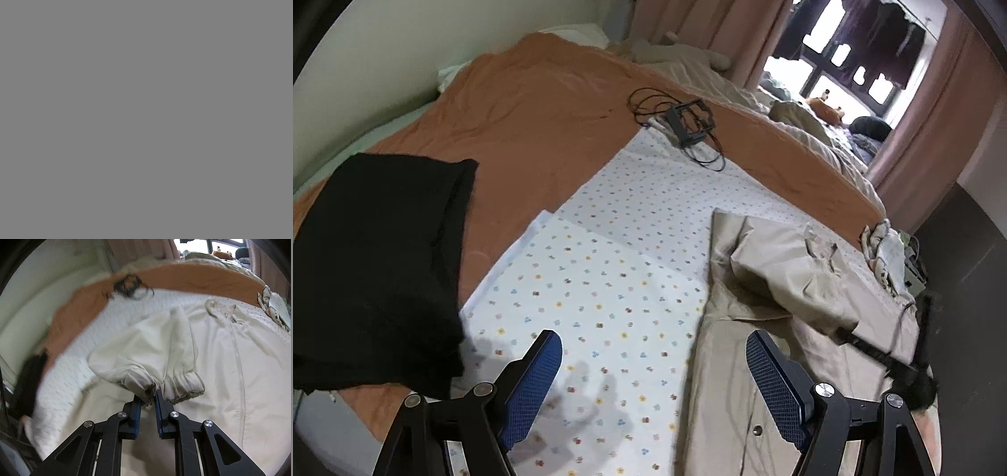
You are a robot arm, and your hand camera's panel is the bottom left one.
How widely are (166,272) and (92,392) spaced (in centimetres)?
67.5

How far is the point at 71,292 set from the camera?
2.410ft

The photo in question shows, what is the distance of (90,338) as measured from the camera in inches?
15.77

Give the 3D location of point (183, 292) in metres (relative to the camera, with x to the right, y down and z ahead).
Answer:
(0.192, -0.378, 0.475)

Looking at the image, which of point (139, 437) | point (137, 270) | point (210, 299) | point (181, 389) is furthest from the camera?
point (137, 270)

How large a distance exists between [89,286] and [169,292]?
2.159 feet

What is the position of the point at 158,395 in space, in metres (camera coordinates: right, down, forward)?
(0.010, 0.028, 0.101)

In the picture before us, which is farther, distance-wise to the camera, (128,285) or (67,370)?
(128,285)

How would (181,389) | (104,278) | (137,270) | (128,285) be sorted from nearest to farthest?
(181,389)
(128,285)
(137,270)
(104,278)

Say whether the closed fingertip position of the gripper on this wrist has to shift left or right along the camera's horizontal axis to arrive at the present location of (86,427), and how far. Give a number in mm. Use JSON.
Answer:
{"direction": "left", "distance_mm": 42}

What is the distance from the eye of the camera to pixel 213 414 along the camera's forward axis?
152 millimetres

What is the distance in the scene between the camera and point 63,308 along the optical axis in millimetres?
636

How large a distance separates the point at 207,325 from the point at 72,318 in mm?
723

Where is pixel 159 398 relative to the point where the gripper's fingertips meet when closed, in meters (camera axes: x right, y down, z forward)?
(0.010, -0.007, -0.033)

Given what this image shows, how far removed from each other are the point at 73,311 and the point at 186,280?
72.0 cm

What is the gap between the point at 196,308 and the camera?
0.334 metres

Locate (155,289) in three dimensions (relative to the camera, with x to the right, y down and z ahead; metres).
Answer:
(0.046, -0.418, 0.522)

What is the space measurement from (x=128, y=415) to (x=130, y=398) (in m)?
0.135

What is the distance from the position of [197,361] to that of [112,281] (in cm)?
72.5

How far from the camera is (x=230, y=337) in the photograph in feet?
0.784

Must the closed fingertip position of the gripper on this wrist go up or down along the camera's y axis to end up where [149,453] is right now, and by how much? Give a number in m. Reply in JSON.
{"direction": "down", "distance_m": 0.106}

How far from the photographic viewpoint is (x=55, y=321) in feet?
1.947

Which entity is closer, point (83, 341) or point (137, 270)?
point (83, 341)

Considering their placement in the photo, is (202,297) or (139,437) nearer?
(139,437)

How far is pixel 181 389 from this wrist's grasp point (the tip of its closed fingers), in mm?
43

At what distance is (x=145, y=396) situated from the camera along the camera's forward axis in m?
0.107

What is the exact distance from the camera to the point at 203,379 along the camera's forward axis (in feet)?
0.649
